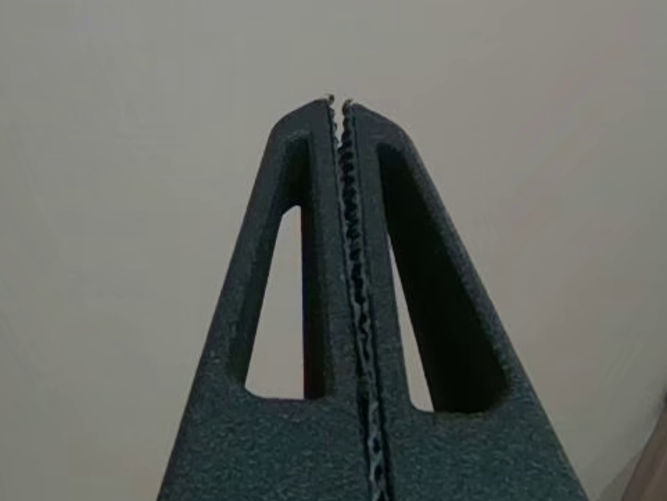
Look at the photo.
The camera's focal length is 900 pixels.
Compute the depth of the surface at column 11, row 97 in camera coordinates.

49.2 centimetres

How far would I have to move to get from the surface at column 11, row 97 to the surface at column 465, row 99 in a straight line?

26.4 centimetres

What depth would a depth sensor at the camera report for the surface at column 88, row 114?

50.7 centimetres

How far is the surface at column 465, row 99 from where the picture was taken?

53.7 centimetres

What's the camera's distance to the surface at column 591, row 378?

74.1 centimetres

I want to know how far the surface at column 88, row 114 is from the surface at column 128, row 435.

30.0 centimetres

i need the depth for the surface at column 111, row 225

56.4 centimetres

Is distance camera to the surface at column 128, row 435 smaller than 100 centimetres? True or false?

true

